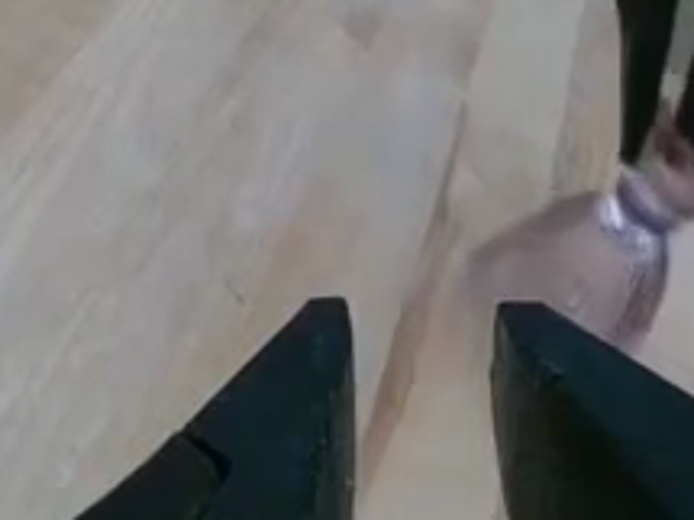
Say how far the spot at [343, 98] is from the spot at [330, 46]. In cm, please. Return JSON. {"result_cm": 3.0}
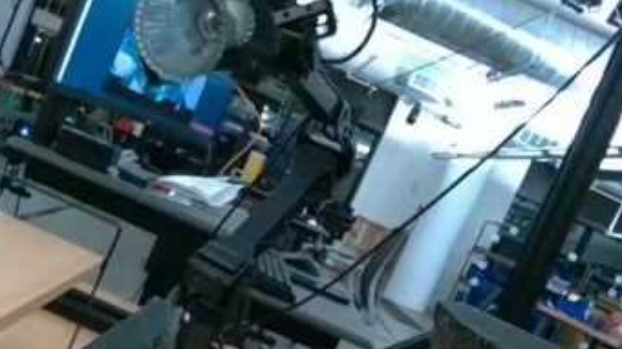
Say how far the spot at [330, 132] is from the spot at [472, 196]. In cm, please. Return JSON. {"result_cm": 452.9}
